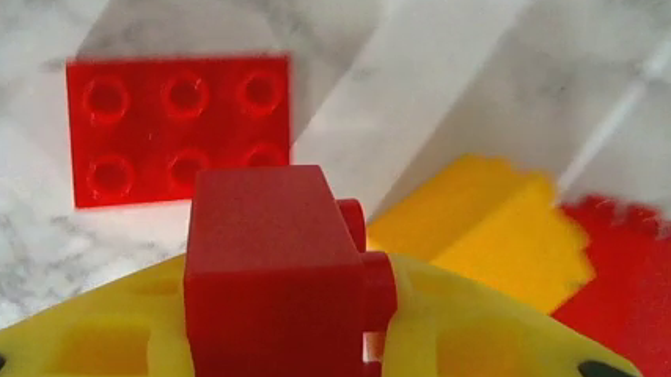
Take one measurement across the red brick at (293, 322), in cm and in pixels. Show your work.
Real size ≈ 2.3 cm
Edge pixels: (186, 322), (387, 322)
Size in pixels = 387 - 186 = 201 px
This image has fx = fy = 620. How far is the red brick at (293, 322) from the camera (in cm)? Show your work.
Depth = focal length · real size / size in pixels = 620 · 2.3 / 201 = 7.1 cm
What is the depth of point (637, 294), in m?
0.154
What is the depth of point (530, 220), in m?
0.142
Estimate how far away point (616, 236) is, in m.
0.160
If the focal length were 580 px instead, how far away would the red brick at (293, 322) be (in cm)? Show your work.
Depth = focal length · real size / size in pixels = 580 · 2.3 / 201 = 6.6 cm
